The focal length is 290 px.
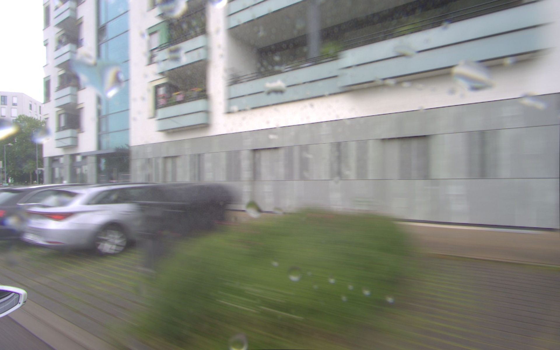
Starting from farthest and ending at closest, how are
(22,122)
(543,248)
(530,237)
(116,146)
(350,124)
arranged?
(22,122) → (116,146) → (350,124) → (530,237) → (543,248)

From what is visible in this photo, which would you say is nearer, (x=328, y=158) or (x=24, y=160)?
(x=328, y=158)

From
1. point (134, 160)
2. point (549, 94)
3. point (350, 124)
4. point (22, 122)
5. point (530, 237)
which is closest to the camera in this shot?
point (530, 237)

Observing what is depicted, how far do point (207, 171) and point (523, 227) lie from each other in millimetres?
11330

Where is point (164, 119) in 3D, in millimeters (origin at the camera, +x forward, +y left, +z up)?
(14090, 5688, 2875)

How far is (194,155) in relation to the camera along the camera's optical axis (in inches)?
539

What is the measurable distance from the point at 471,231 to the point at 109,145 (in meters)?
19.5

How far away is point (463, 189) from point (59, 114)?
85.8 feet

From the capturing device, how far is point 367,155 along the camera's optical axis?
30.7 feet

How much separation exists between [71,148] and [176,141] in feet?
37.9

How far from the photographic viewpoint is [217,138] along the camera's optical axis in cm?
1288

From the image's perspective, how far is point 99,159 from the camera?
18774mm

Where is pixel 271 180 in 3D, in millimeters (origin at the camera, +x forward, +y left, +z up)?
(11560, 374, 11)

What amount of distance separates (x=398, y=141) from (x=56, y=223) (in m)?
8.90

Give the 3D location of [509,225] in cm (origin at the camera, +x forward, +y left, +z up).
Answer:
(743, -594, -114)

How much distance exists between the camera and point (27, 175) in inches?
2547

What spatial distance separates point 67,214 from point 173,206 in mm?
3016

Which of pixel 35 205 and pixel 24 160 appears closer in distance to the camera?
pixel 35 205

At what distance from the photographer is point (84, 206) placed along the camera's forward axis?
5.61 metres

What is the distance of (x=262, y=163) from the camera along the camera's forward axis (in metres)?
11.8

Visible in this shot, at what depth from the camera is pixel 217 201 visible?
429 cm

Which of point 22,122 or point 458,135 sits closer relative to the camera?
point 458,135

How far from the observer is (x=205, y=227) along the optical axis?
4151 millimetres
